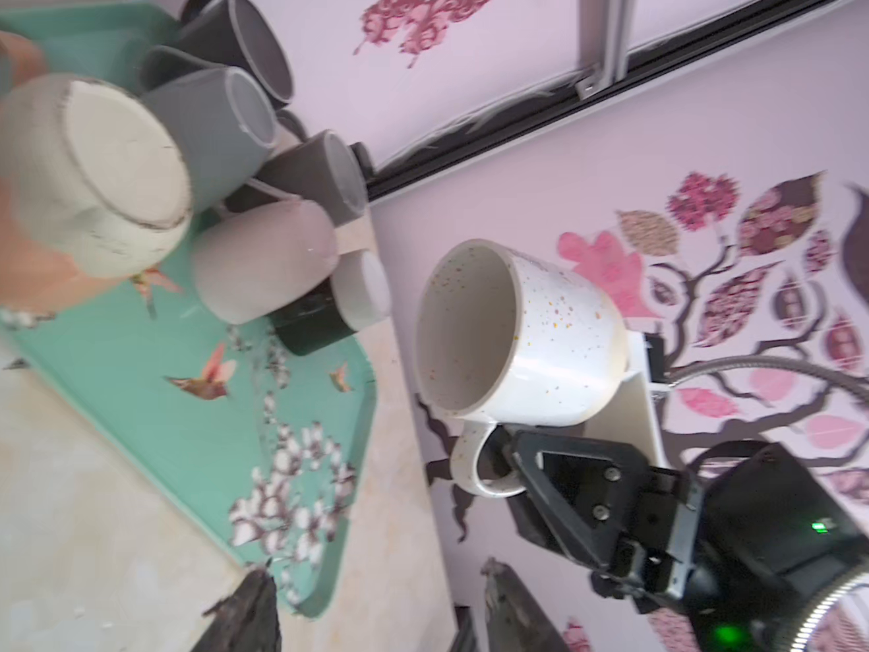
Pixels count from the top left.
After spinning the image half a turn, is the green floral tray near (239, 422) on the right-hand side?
Yes
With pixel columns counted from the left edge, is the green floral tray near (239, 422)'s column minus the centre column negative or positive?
Negative
